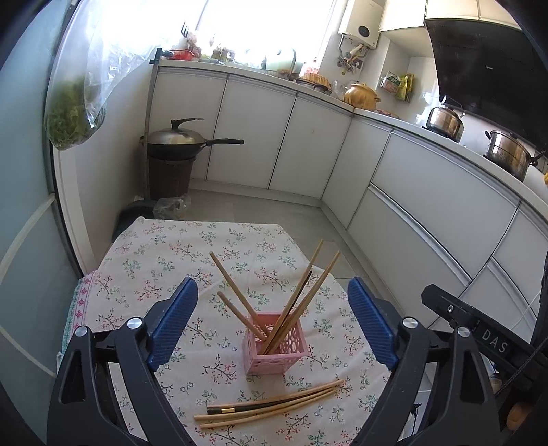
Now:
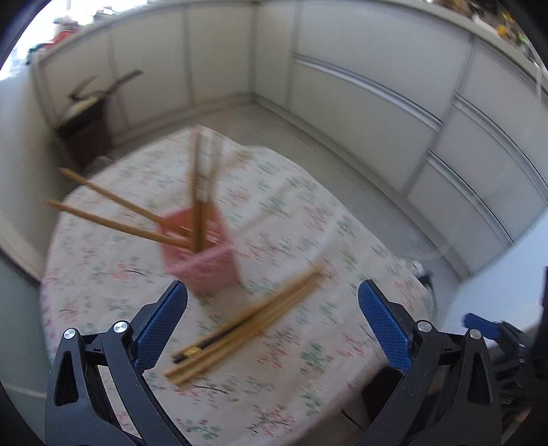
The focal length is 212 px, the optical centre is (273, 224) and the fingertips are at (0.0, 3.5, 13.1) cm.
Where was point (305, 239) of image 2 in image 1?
[338, 358]
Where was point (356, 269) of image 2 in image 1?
[366, 389]
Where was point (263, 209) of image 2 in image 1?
[315, 326]
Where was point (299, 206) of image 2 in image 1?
[341, 332]
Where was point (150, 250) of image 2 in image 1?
[216, 320]
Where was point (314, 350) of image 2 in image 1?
[319, 435]
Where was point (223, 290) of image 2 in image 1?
[269, 376]
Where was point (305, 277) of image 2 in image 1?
[329, 385]
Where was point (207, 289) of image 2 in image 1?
[259, 372]
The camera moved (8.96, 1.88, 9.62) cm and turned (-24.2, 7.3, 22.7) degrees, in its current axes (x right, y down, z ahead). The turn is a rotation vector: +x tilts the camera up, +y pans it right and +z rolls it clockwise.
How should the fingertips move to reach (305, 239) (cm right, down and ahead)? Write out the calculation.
In image 1: (338, 358)
Lens distortion: too large to triangulate
Depth by eye ≈ 32.8 cm
Right of the camera = (x − centre x) × depth / focal length = (305 − 273) × 32.8 / 212 = 5.0 cm
Down from the camera = (y − centre y) × depth / focal length = (239 − 224) × 32.8 / 212 = 2.3 cm
From the fingertips = (right, down, depth) − fingertips = (5.0, 2.3, 32.8) − (0.0, 3.5, 13.1) = (5.0, -1.2, 19.7) cm
Would closing now pinch that exact spot? no
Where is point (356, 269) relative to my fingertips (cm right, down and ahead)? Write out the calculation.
In image 1: (366, 389)
Lens distortion: too large to triangulate
Depth by eye ≈ 30.1 cm
Right of the camera ≈ 12.6 cm
Down from the camera ≈ 6.8 cm
From the fingertips = (right, down, depth) − fingertips = (12.6, 6.8, 30.1) − (0.0, 3.5, 13.1) = (12.6, 3.3, 17.0) cm
Would closing now pinch that exact spot? no
